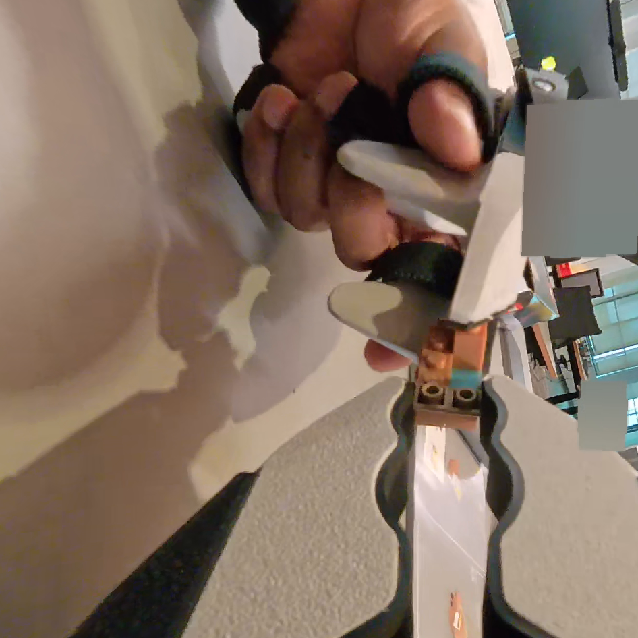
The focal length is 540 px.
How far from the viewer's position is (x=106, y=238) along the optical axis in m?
0.175

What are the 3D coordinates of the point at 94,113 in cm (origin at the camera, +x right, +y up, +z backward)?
(-5.8, 5.5, -19.1)

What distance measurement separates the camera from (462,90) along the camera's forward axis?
17.7cm

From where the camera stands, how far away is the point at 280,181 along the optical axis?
22.9 centimetres

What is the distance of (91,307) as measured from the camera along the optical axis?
0.162m

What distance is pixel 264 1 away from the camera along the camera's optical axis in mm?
253

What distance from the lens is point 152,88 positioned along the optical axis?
8.66 inches

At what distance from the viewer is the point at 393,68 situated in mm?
216

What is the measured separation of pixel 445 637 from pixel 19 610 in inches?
8.88

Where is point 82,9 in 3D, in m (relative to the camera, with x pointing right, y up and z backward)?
(-0.063, 0.087, -0.204)

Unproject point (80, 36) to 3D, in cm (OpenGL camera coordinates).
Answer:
(-6.2, 7.7, -19.8)

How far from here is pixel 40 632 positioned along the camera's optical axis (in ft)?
0.384

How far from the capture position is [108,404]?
0.153m
